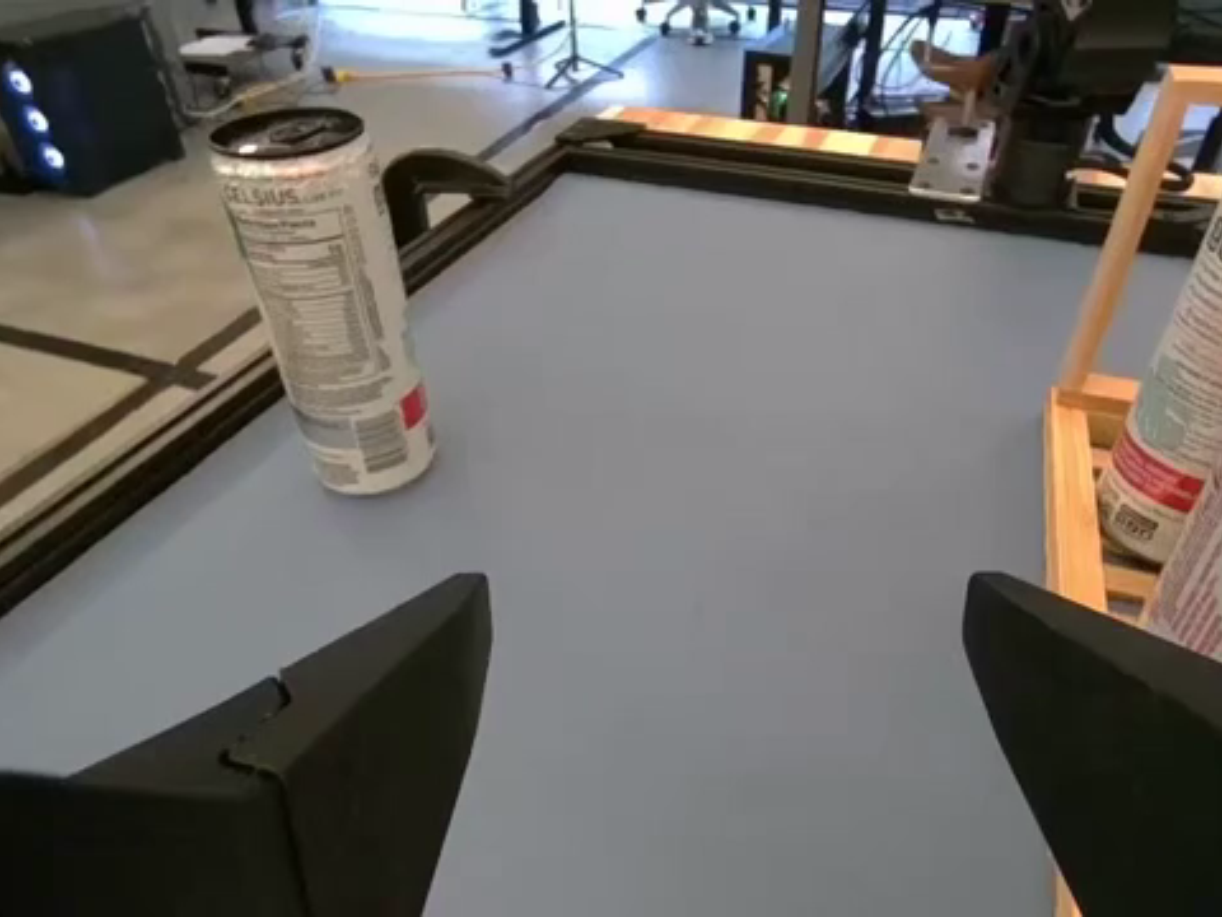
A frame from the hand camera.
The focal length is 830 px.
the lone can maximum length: 16.3 cm
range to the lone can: 31.6 cm
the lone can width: 5.7 cm
